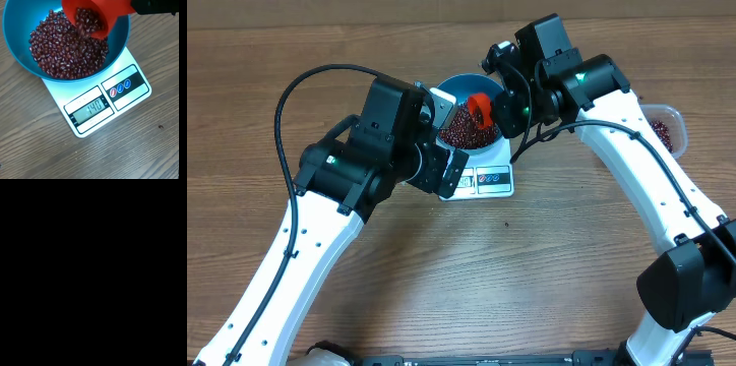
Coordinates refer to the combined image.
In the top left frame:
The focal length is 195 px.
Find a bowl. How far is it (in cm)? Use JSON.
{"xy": [20, 16], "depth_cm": 27.9}
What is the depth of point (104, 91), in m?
0.325
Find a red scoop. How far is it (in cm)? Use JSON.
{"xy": [108, 8], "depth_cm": 19.4}
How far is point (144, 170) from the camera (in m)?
0.329
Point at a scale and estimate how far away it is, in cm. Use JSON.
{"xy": [106, 103], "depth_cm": 32.5}
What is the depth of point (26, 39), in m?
0.299
